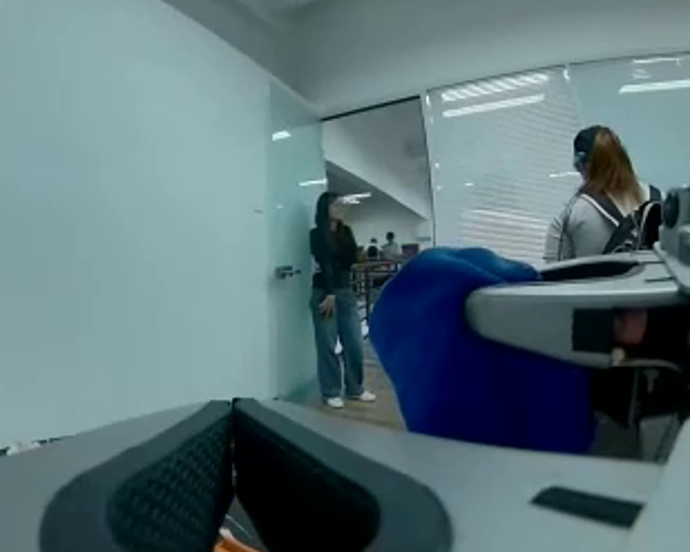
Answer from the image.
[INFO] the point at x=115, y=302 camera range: 1.1 m
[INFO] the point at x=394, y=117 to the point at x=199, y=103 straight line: 1.8 m
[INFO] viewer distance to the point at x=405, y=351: 0.2 m
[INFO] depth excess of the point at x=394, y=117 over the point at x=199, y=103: 1.3 m
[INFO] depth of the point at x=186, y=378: 1.5 m
